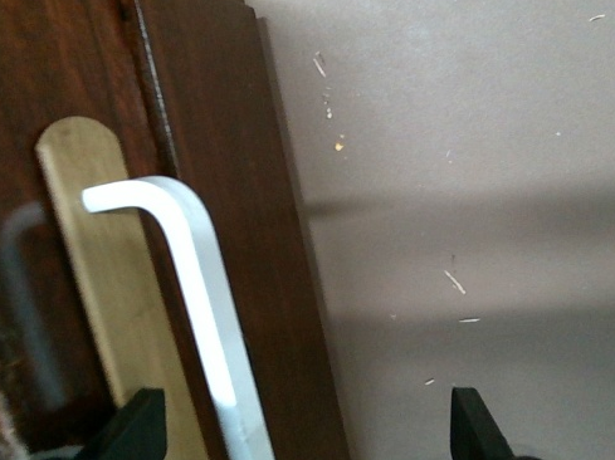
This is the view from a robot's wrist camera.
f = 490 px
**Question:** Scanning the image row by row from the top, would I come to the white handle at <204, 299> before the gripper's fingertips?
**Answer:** Yes.

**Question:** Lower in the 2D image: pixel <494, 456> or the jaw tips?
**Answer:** In the 2D image, pixel <494, 456> appears lower than the jaw tips.

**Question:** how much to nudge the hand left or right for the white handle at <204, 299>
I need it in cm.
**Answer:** That's 3 cm left.

